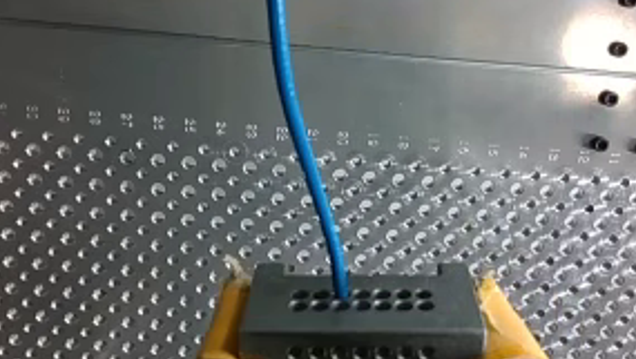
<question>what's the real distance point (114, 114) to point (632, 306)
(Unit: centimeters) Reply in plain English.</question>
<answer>A string stretched from point (114, 114) to point (632, 306) would measure 37.7cm.</answer>
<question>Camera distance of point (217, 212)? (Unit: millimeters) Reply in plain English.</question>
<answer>Seen from the camera, point (217, 212) lies at a depth of 456mm.</answer>
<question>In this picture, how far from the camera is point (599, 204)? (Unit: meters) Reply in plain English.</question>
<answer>Seen from the camera, point (599, 204) lies at a depth of 0.445m.</answer>
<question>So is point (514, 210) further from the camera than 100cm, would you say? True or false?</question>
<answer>false</answer>
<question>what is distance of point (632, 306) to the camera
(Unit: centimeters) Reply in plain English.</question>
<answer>Point (632, 306) is at a depth of 46.4cm.</answer>
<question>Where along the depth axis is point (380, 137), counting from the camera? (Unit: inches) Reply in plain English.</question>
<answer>Point (380, 137) has a depth from the camera of 17.3in.</answer>
